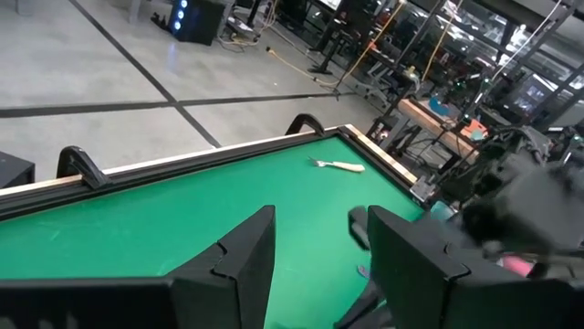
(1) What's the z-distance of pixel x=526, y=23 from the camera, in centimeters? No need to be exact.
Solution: 372 cm
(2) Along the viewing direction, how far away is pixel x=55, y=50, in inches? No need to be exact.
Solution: 78 in
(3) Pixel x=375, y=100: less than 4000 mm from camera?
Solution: No
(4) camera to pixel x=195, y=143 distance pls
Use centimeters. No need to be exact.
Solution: 194 cm
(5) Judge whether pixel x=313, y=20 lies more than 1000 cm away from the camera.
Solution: No
